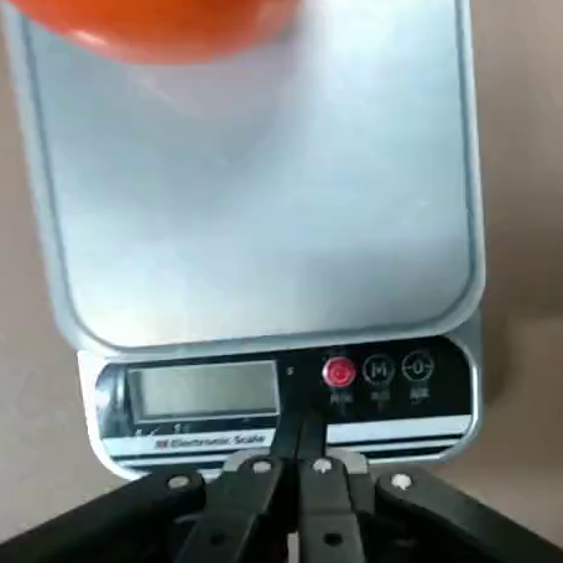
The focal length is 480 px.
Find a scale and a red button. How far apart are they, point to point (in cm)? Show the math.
Scale: at (260, 217), depth ~ 15.7 cm
Red button: at (339, 370), depth ~ 17.9 cm
Offset across the image ~ 6.0 cm
Depth offset = 17.9 - 15.7 = 2.2 cm
Total distance = sqrt(offset across the image**2 + depth offset**2) = sqrt(6.0**2 + 2.2**2) = 6.4 cm
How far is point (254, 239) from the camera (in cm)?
15.8
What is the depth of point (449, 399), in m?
0.18
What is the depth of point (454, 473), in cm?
20.5
